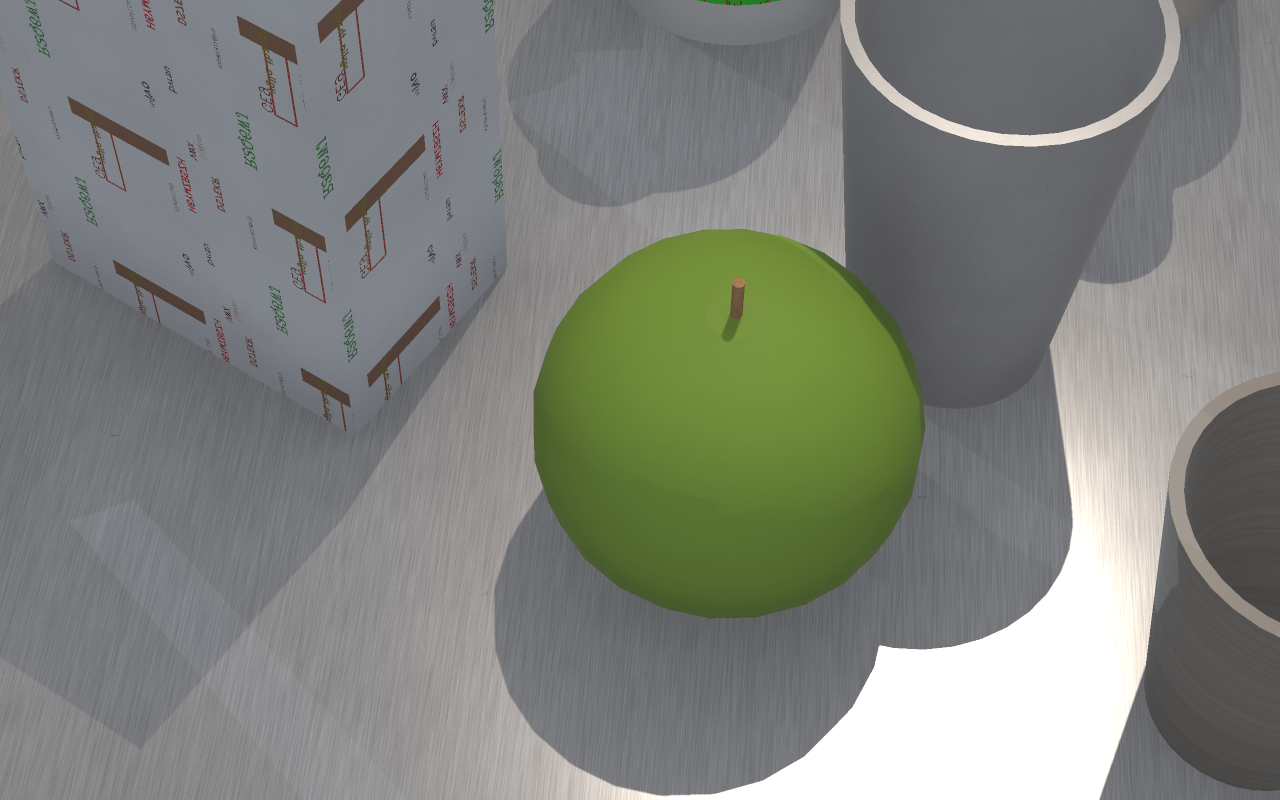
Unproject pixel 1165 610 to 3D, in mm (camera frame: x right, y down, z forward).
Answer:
(106, 42, 462)

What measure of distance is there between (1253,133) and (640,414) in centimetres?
22.5

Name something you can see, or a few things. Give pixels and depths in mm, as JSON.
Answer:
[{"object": "cup", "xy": [981, 199], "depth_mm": 471}]

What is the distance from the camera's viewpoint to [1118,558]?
52.3 centimetres

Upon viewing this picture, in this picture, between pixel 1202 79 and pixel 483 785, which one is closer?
pixel 483 785

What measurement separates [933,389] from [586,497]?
0.109 m

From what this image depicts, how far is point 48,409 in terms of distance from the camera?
1.780 feet

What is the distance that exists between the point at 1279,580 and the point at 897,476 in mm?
95

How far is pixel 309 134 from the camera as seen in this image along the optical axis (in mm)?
452

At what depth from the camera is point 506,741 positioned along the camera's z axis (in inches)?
19.44

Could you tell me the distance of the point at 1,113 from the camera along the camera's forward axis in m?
0.596

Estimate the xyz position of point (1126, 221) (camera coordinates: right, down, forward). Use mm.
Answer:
(123, -45, 580)

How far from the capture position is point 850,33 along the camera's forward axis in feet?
1.546

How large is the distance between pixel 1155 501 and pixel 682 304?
0.445 ft

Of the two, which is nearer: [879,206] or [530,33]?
[879,206]

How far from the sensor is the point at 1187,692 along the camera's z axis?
1.540 ft

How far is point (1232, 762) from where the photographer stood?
0.480 m

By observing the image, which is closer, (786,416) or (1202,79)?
(786,416)
